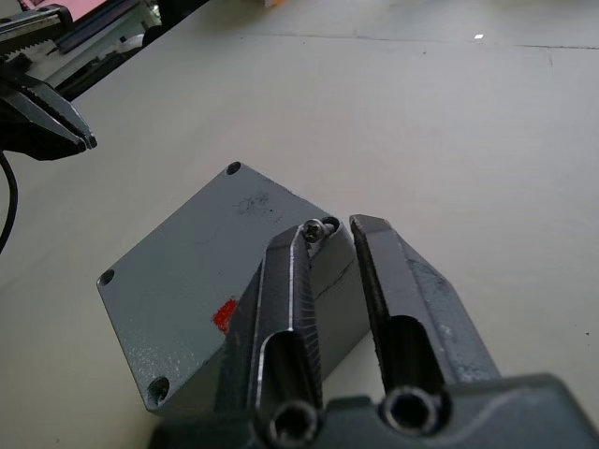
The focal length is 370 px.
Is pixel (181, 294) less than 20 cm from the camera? yes
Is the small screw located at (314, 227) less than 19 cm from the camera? yes
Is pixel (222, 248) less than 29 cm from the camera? yes
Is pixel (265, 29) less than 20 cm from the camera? no
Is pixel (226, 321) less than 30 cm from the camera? yes
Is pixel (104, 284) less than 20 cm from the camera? yes
